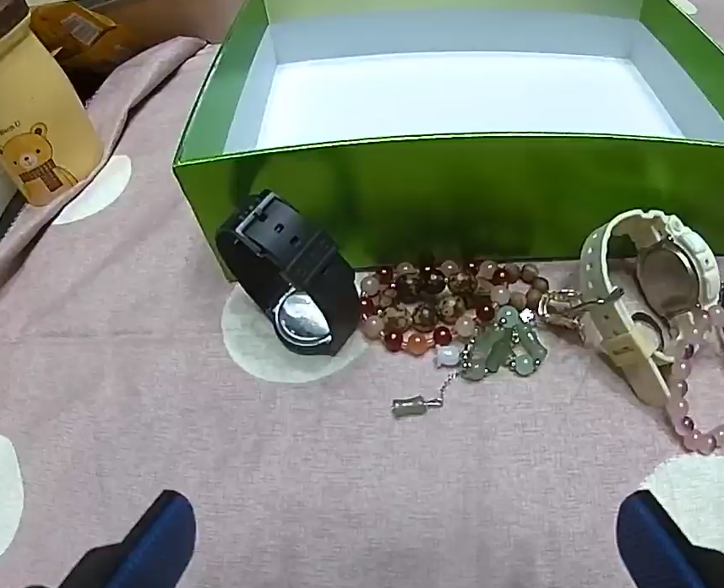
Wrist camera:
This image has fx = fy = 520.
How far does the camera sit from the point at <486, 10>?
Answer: 31.8 centimetres
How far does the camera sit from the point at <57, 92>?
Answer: 27.7 centimetres
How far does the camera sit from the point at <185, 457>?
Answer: 19.5 centimetres
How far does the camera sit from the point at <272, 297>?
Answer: 21.8 centimetres
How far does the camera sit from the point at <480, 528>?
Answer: 16.7 centimetres
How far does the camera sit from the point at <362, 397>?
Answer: 20.3 centimetres
